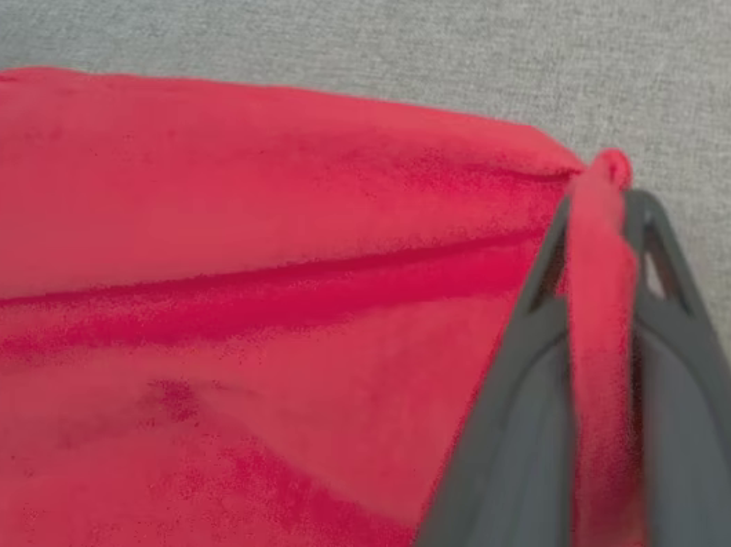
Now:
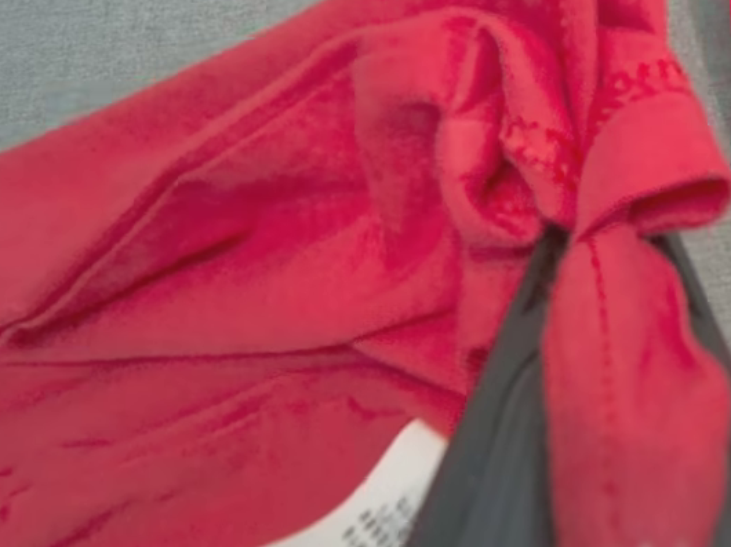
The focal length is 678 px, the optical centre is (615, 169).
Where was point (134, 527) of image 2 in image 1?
out of view
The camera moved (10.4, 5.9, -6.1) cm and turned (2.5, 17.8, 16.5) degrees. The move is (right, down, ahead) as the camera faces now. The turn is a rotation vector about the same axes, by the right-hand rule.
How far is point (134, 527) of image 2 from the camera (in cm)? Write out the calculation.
Same point in image 1: out of view, so can't triangulate
Depth by eye ≈ 14.1 cm
